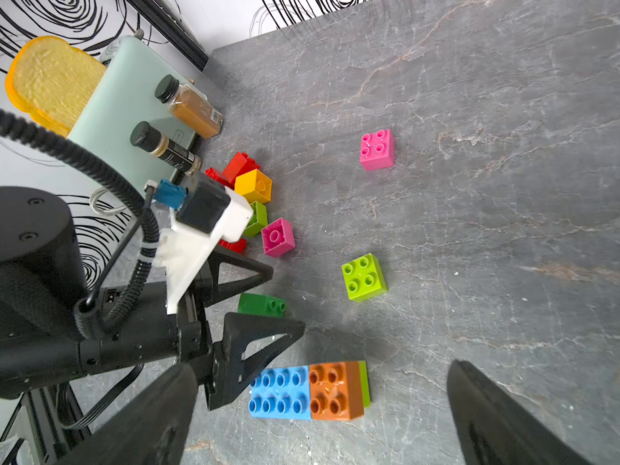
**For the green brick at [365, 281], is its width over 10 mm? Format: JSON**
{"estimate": true}

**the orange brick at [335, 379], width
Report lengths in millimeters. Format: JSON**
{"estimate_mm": 39}

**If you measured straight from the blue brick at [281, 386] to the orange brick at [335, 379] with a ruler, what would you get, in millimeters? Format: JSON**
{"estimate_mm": 50}

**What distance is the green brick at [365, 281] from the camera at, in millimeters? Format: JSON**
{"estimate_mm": 239}

